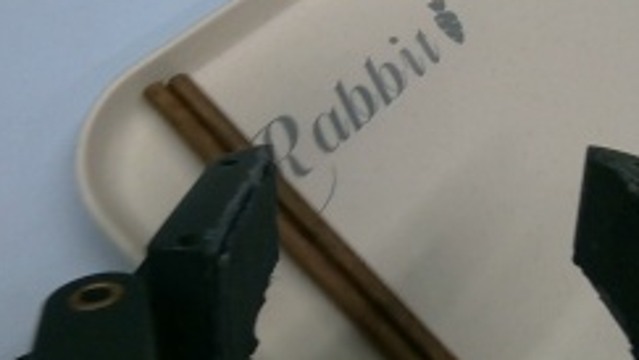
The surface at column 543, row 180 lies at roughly 0.168 m from the camera.
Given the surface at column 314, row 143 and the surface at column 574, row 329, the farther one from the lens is the surface at column 314, row 143.
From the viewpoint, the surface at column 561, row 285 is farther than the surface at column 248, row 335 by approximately 0.068 m.
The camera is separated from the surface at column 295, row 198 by 0.164 m.
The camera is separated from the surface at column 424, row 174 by 0.169 m.
